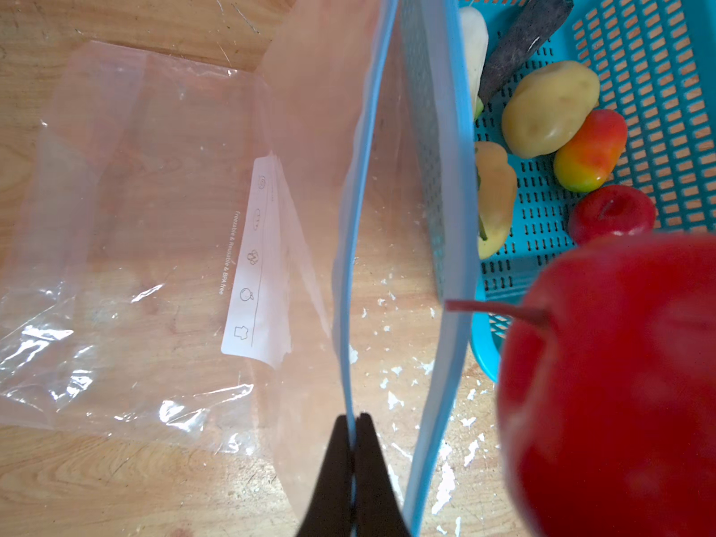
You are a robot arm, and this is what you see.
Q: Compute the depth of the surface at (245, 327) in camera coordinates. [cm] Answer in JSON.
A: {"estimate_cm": 24.6}
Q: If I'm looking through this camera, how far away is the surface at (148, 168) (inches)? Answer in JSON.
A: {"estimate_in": 9.4}
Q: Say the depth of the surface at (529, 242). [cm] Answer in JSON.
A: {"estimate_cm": 30.8}
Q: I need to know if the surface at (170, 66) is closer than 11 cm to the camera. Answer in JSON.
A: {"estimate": false}
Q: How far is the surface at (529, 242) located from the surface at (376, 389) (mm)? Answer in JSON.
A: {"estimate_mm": 204}
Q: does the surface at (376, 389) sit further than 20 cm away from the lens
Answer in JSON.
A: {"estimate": true}
